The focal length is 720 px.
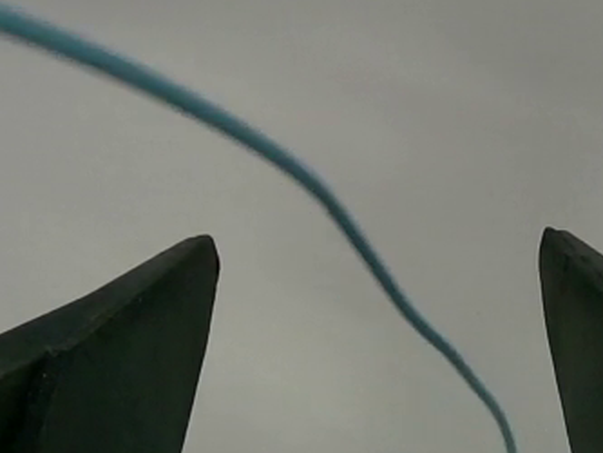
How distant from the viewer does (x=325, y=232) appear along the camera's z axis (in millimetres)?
292

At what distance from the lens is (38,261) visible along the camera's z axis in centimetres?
34.8

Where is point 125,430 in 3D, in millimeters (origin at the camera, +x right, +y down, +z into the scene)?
(-24, 28, 108)

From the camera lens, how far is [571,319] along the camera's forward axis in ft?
0.395

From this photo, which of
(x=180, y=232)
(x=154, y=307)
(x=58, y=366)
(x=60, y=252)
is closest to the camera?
(x=58, y=366)

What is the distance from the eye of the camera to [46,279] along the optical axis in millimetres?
343

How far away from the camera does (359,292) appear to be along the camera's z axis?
27.8cm

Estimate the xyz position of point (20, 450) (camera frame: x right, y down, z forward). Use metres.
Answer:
(-0.029, 0.023, 0.081)

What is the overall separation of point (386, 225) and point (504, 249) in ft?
0.156

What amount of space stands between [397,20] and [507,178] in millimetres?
91

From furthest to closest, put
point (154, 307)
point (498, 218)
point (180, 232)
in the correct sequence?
point (180, 232) → point (498, 218) → point (154, 307)

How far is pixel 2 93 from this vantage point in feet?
1.290

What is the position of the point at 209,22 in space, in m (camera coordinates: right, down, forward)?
(-0.045, -0.099, 0.351)

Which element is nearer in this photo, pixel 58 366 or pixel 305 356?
pixel 58 366

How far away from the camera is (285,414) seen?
277 mm

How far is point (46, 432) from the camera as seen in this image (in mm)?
86

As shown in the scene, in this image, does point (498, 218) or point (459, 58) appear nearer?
point (498, 218)

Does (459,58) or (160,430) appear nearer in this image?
(160,430)

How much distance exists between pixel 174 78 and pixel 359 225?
0.126 m

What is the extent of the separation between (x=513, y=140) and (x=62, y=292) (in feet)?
0.681

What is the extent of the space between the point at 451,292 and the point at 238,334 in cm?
8.8

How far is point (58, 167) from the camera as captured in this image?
0.361m

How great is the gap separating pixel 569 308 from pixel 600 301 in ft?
0.067
